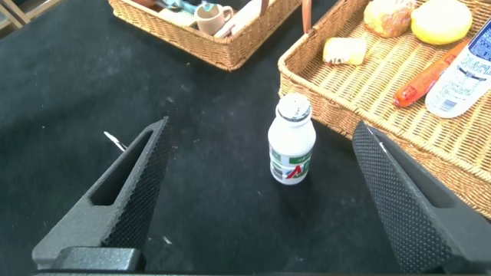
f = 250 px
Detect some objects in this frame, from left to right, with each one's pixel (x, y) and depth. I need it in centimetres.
- beige mug: [209, 21]; 47.6 cm
- wicker basket: [229, 54]; 43.1 cm
- white plastic bottle: [291, 136]; 24.8 cm
- wrapped bread bun: [337, 50]; 40.8 cm
- wrapped bread bun: [389, 18]; 41.1 cm
- orange carrot: [420, 85]; 35.2 cm
- yellow lemon: [435, 22]; 38.4 cm
- wicker basket: [457, 151]; 32.8 cm
- white plastic bottle: [467, 78]; 28.8 cm

